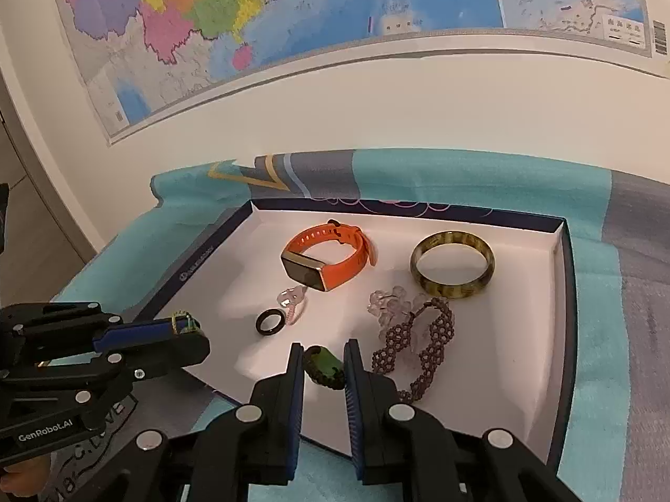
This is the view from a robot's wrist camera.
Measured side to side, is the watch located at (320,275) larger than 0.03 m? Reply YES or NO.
YES
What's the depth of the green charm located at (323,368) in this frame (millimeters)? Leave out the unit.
120
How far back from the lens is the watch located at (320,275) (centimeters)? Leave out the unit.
22.7
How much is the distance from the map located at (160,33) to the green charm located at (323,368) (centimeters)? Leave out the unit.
48.3
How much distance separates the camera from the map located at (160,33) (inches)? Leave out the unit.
12.6
